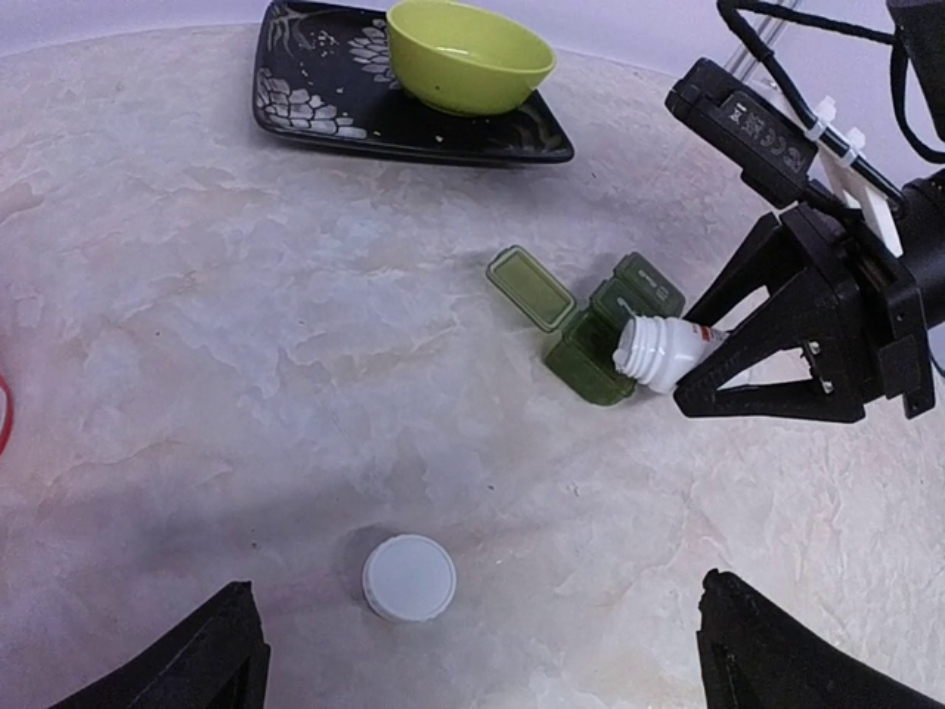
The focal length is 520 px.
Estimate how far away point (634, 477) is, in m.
0.22
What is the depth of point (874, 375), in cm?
15.4
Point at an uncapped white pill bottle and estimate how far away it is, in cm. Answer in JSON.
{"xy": [662, 352], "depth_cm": 20.3}
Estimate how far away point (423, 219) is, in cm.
26.4
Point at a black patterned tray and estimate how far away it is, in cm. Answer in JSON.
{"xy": [318, 89], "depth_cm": 28.5}
